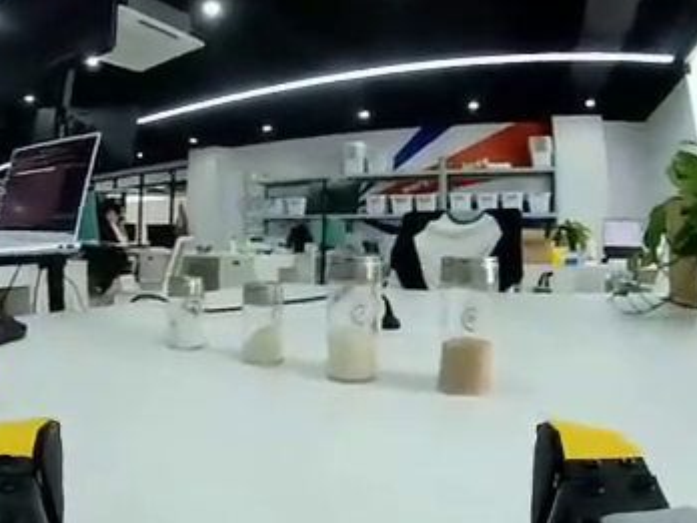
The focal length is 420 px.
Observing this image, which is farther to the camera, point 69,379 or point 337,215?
point 337,215

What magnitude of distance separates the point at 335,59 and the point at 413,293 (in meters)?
3.774

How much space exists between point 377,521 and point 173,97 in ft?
18.184

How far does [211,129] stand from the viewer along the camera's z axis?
5490 millimetres

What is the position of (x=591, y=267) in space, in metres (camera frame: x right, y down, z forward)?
(1.673, 0.062, 2.554)

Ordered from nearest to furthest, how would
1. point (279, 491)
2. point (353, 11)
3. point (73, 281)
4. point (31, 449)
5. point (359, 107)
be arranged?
point (31, 449) < point (279, 491) < point (73, 281) < point (353, 11) < point (359, 107)

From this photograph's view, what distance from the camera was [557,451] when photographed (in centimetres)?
8.9

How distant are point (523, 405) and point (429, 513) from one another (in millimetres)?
177

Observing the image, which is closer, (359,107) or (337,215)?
(337,215)

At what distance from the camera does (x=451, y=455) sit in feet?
0.805

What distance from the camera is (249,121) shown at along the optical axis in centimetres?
550.4

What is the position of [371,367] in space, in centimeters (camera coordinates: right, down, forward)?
(2.3, 10.2, 40.0)

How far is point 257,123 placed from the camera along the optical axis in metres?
5.573

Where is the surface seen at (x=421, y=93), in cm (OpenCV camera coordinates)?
(96.4, -210.3, 500.0)

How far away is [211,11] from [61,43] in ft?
8.372

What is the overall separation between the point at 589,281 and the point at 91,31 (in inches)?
115.20

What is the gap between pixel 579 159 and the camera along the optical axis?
14.816ft

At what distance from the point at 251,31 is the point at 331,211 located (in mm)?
1944

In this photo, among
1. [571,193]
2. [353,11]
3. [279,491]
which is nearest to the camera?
[279,491]

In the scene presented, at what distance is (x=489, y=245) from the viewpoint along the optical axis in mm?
1237

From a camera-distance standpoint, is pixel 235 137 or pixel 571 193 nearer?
pixel 571 193

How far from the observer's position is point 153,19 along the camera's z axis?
8.220 feet

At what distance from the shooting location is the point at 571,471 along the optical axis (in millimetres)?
78
